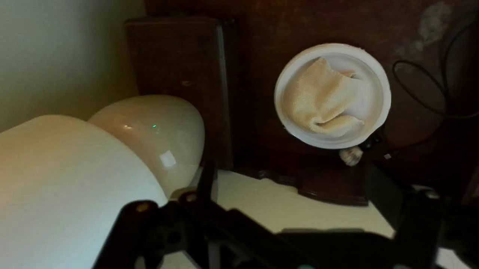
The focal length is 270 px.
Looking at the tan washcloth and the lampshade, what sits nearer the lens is the lampshade.
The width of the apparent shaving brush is 53 mm.
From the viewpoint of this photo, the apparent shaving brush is 687 mm away.
